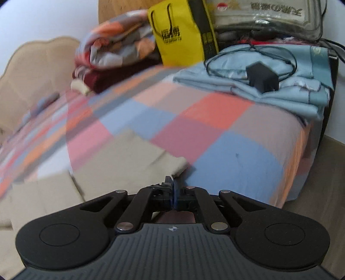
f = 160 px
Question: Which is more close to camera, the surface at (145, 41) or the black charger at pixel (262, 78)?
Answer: The black charger at pixel (262, 78)

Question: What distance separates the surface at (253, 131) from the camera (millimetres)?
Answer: 194 millimetres

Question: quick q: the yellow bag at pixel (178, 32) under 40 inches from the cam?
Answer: Yes

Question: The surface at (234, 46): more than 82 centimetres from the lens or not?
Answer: No

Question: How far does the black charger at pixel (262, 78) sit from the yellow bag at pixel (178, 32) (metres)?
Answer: 0.360 metres

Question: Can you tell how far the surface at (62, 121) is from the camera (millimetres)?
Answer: 503 millimetres

